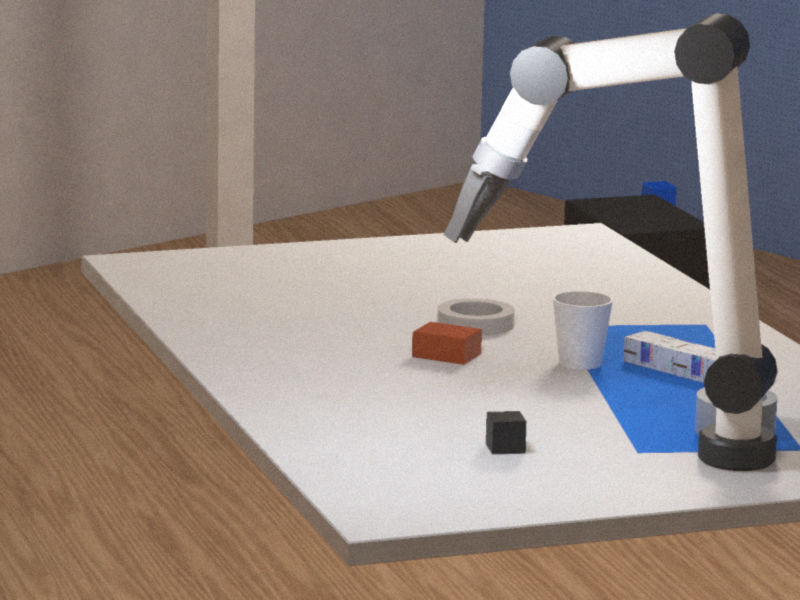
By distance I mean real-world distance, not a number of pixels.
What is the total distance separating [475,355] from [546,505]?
24.04 inches

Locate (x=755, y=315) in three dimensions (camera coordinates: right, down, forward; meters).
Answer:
(0.432, 0.019, 3.692)

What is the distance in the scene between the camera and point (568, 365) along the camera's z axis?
412.0cm

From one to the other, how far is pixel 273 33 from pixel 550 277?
344.8cm

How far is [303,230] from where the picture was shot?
795.6 centimetres

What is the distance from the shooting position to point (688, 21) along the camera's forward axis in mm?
7905

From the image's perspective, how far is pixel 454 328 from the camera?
4.166 m

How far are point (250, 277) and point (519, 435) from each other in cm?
89.8

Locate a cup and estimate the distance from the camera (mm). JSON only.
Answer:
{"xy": [581, 327], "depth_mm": 4092}

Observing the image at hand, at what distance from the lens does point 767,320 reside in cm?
720.6

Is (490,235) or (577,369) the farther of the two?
(490,235)

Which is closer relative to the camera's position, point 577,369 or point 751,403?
point 751,403

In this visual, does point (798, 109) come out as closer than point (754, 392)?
No

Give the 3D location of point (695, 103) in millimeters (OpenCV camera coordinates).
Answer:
(354, -235, 3644)

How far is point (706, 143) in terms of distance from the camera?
3.642 metres

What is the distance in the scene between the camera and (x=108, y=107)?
24.904 feet

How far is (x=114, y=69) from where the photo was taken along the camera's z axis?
7579 mm

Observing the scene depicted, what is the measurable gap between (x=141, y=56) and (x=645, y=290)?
332.3 cm

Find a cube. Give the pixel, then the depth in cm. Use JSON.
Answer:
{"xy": [506, 432], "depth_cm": 374.9}
